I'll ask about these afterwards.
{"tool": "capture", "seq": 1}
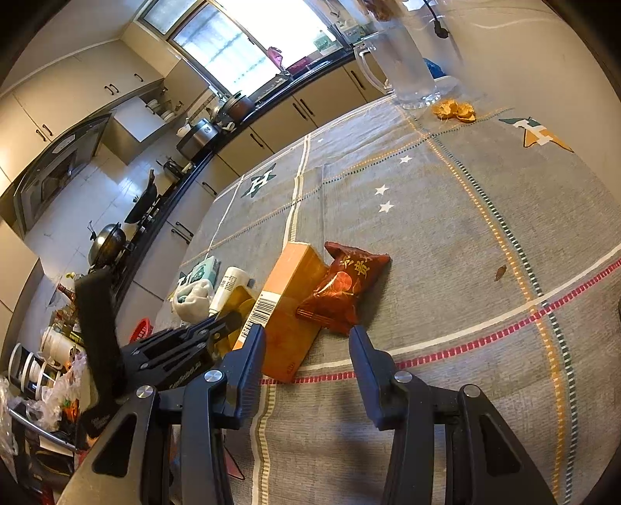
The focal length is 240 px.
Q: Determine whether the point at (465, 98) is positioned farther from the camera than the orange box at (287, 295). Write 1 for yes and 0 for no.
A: 1
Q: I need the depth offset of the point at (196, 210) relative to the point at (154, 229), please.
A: 27.4cm
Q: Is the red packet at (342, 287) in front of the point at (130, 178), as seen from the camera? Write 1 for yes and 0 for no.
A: 1
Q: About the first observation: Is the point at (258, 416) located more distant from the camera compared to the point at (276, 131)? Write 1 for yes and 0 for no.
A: 0
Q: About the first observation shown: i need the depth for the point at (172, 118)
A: 157.0cm
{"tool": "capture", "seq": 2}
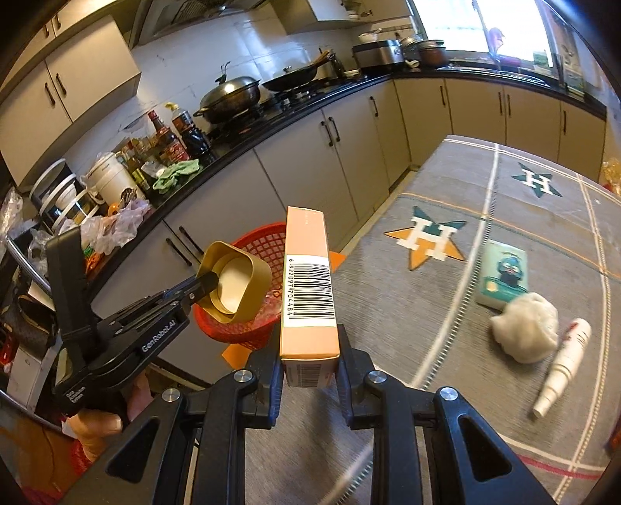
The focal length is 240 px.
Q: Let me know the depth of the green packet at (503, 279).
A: 16.7cm
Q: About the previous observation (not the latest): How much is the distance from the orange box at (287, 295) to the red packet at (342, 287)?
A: 3.9cm
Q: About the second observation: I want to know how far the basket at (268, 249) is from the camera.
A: 40.9cm
